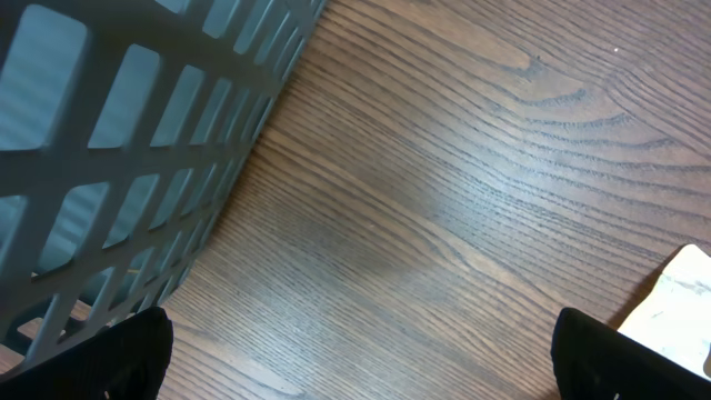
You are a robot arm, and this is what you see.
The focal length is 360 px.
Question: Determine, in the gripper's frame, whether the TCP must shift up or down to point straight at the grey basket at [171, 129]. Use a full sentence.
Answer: In the gripper frame, pointing straight at the grey basket at [171, 129] requires the gripper to move up.

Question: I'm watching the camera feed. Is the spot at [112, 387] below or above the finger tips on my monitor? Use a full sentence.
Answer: In the photo, the spot at [112, 387] is below the finger tips.

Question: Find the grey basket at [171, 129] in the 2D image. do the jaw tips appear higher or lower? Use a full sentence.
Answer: In the 2D image, the jaw tips appear lower than the grey basket at [171, 129].

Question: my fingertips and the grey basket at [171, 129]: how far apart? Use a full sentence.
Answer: Measured at the fingertips, my distance to the grey basket at [171, 129] is 85 mm.

